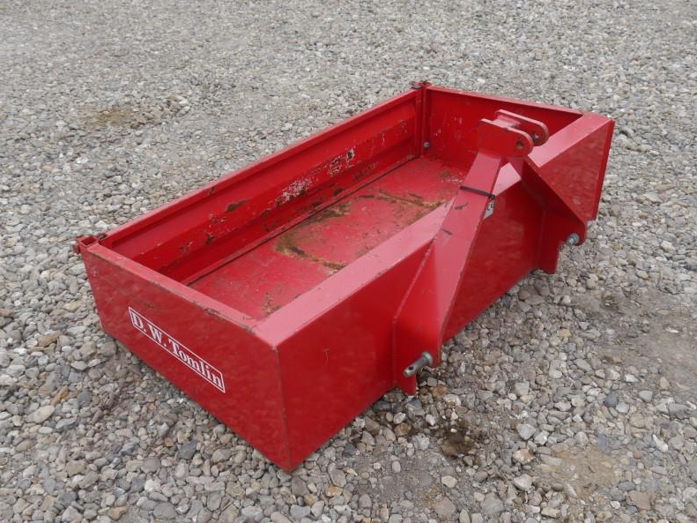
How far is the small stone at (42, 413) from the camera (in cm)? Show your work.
Edges: (31, 422), (54, 406)
Actual size ≈ 7.1 cm
Apparent size = √((54 − 31)² + (422 − 406)²) = 28 px
Focal length ≈ 730 px
Distance = focal length × actual size / apparent size = 730 × 7.1 / 28 = 185.1 cm
